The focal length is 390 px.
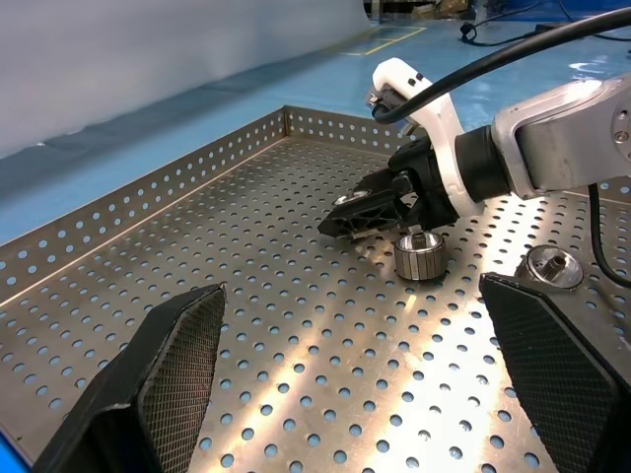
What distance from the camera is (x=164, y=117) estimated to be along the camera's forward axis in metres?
0.585

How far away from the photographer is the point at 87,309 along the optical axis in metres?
0.260

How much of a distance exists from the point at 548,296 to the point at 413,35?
1117 millimetres

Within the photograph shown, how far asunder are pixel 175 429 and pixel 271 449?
5.10 inches

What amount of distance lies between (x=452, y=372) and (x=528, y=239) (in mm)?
147

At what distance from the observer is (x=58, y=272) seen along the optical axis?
297 mm

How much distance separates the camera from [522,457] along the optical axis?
17.5cm

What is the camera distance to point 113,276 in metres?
0.287

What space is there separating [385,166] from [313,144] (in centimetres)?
10.1

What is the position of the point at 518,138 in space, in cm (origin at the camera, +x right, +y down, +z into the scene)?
(11.0, -5.7, 20.8)

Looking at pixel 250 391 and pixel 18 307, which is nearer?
pixel 250 391

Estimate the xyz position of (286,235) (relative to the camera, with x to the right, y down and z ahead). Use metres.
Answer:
(-0.023, -0.006, 0.316)

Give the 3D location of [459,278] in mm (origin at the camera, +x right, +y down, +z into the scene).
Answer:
(100, 25, 267)

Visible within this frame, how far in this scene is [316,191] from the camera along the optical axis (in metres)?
0.375

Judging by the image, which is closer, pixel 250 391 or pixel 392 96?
pixel 250 391

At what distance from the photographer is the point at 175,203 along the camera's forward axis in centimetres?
37.1

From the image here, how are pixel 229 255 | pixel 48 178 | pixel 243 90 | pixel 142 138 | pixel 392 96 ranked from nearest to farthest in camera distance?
1. pixel 392 96
2. pixel 229 255
3. pixel 48 178
4. pixel 142 138
5. pixel 243 90

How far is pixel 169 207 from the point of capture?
1.206 ft

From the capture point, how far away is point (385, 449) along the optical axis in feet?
0.599

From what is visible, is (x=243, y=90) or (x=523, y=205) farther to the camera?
(x=243, y=90)

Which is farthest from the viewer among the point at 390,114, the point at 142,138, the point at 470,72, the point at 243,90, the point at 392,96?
the point at 243,90

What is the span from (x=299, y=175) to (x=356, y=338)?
21.4 cm

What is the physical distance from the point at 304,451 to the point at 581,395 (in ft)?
0.473
